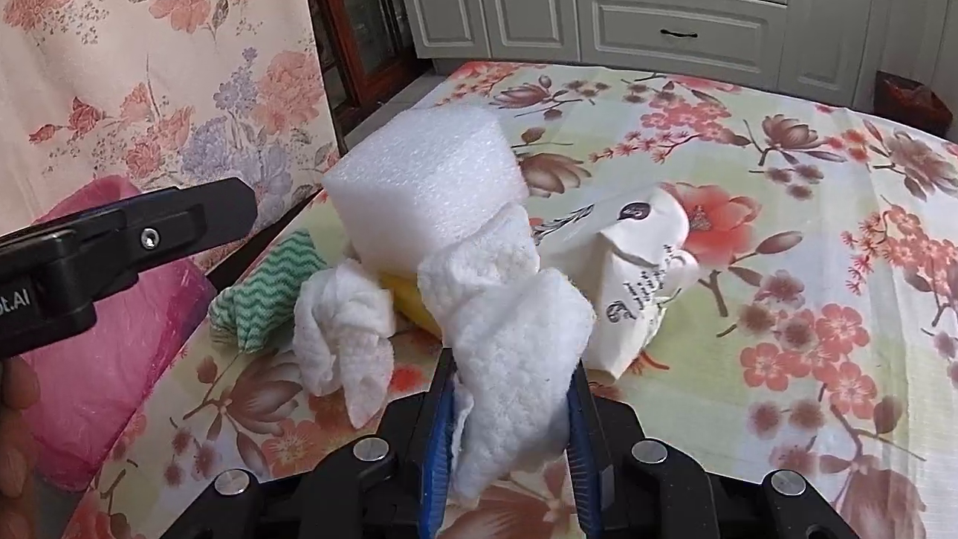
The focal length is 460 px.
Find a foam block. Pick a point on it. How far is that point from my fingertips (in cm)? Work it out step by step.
Where the fingertips would meet: at (512, 379), depth ≈ 12.9 cm
Foam block: at (437, 172), depth ≈ 16.6 cm
Forward = object depth - fingertip depth = 16.6 - 12.9 = 3.7 cm
Right of the fingertips ≈ -2.7 cm
Down from the fingertips ≈ -6.6 cm
Distance = √(forward² + right² + down²) = √(3.7² + (-2.7)² + (-6.6)²) = 8.0 cm
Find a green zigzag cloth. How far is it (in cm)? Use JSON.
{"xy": [259, 302], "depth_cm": 20.7}
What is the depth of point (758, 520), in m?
0.060
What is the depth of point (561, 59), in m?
1.631
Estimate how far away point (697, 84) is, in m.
0.351
